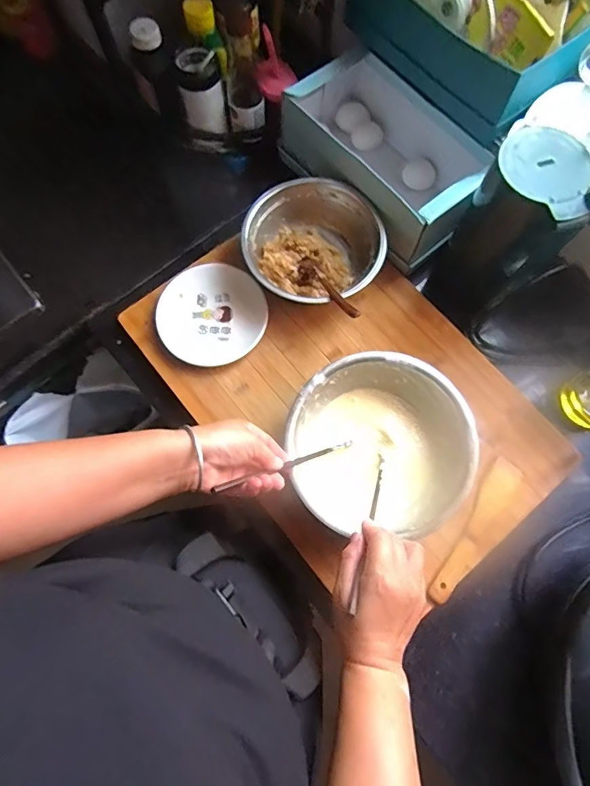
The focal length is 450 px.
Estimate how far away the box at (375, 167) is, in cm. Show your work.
Opposite edges: (298, 81), (456, 226)
Actual size ≈ 31.4 cm
Apparent size = √((456 - 298)² + (226 - 81)²) = 214 px
Distance from the camera = focal length × actual size / apparent size = 450 × 31.4 / 214 = 66.0 cm
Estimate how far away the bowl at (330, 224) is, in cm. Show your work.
Opposite edges: (240, 241), (387, 241)
Actual size ≈ 20.6 cm
Apparent size = 387 - 240 = 147 px
Distance from the camera = focal length × actual size / apparent size = 450 × 20.6 / 147 = 63.1 cm
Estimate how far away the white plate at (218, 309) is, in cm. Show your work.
Opposite edges: (153, 315), (268, 315)
Actual size ≈ 16.3 cm
Apparent size = 268 - 153 = 115 px
Distance from the camera = focal length × actual size / apparent size = 450 × 16.3 / 115 = 63.8 cm
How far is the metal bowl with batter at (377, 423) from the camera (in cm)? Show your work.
Opposite edges: (283, 444), (479, 444)
Actual size ≈ 24.0 cm
Apparent size = 479 - 283 = 196 px
Distance from the camera = focal length × actual size / apparent size = 450 × 24.0 / 196 = 55.1 cm
